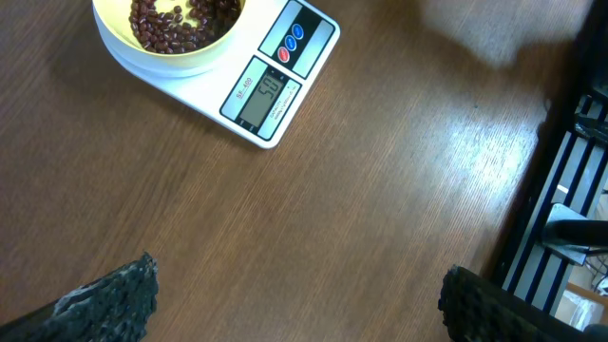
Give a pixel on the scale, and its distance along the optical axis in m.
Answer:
(285, 66), 0.306 m

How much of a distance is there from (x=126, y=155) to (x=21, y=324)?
0.273 m

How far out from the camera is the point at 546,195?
0.322 meters

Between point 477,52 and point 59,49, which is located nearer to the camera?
point 59,49

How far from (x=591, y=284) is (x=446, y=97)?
245 mm

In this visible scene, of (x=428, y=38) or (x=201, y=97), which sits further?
(x=428, y=38)

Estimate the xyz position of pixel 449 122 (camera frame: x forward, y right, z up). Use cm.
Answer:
(33.5, 15.8, 5.4)

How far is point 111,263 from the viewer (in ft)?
0.936

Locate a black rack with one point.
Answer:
(570, 190)

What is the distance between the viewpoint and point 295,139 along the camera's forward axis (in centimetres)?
31.6

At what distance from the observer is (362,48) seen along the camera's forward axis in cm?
33.6

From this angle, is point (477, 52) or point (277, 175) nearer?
point (277, 175)

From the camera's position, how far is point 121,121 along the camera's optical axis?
30.3 cm

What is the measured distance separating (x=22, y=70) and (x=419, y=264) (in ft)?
1.442

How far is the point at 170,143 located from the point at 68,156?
96mm

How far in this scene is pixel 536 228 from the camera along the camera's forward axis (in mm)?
316

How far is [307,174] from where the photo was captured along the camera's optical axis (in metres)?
0.313

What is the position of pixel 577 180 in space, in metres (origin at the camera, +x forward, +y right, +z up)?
(0.332, 0.297, -0.009)

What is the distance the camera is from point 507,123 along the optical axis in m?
0.341
